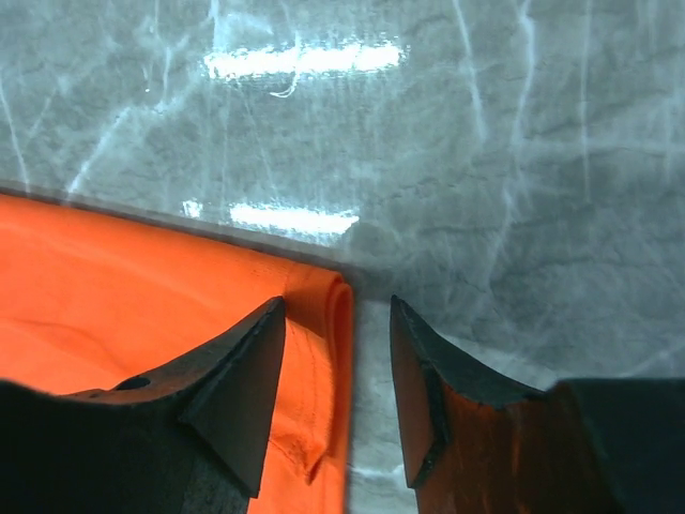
The surface at (173, 162) — depth? (Unit: metres) A rough figure will do.
0.17
Is the gap between the camera and the surface at (274, 440) smaller than 0.09 m?
Nope
Find the distance between the surface at (340, 492) and the surface at (265, 405). (Unit: metres) A rough figure will do.
0.12
What's the 3D distance the surface at (173, 162) to the surface at (536, 161)? (Unit: metres) A rough figure will do.
0.13
Along the viewing direction, how far away is the surface at (536, 161)? (Unit: metres) A rough figure will do.
0.11
